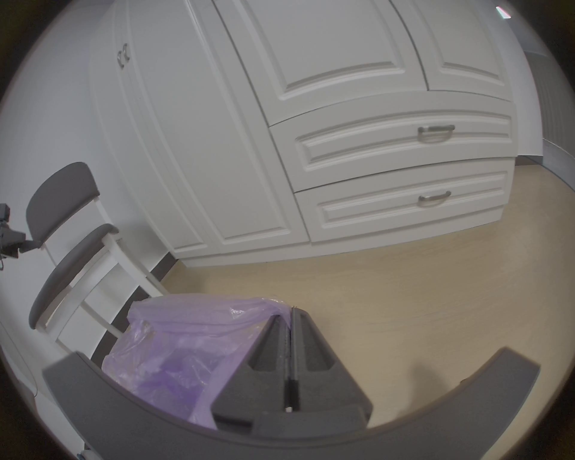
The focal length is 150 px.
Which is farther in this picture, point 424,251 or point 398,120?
point 424,251

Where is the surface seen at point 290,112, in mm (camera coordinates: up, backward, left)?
(272, -303, -8)

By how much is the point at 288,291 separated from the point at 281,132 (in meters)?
0.457

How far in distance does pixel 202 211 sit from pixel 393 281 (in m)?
0.666

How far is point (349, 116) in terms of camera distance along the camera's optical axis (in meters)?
0.280

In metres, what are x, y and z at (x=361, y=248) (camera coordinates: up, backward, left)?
(-0.059, -0.499, -0.254)

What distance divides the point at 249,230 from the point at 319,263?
27.4cm

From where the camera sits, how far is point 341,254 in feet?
1.728

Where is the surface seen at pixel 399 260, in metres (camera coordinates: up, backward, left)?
(-0.090, -0.412, -0.347)

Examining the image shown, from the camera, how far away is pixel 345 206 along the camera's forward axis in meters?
0.416

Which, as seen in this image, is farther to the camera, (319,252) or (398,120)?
(319,252)

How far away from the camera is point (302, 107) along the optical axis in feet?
0.959

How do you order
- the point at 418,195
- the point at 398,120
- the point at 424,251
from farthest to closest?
the point at 424,251 → the point at 418,195 → the point at 398,120

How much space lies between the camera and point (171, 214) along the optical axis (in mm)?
576

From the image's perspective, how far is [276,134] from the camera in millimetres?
336

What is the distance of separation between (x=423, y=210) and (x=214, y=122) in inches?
25.18

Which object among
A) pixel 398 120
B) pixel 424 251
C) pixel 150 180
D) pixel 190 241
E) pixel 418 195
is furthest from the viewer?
pixel 190 241

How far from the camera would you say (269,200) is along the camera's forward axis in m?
0.454

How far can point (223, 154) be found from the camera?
0.393m

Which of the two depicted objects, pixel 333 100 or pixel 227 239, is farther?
pixel 227 239

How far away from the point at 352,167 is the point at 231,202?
0.372 m

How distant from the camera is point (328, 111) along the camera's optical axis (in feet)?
0.932

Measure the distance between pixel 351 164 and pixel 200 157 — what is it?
1.405ft
